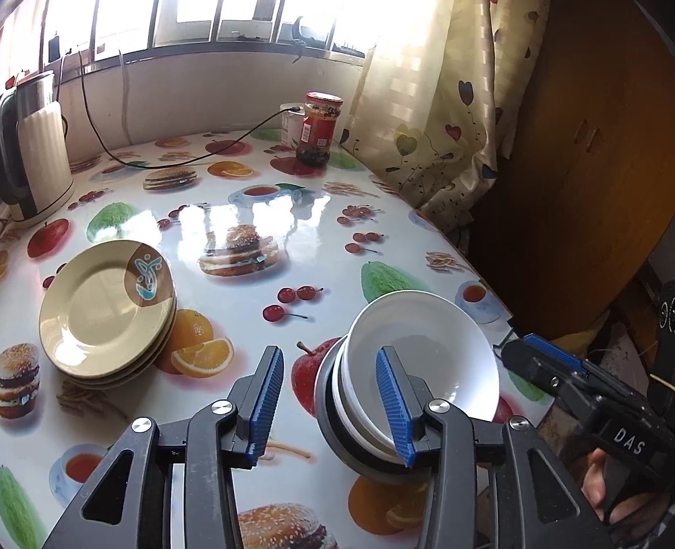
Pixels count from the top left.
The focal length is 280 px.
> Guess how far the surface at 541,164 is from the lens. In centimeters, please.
It's about 71.9 centimeters away.
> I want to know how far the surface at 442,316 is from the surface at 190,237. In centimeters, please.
Just about 28.1 centimeters.
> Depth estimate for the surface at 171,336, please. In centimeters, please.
20.7 centimeters or so.
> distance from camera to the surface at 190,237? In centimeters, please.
Looks like 29.4 centimeters.
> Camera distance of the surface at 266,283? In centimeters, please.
Depth: 27.5 centimeters.
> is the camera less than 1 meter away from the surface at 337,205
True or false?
True
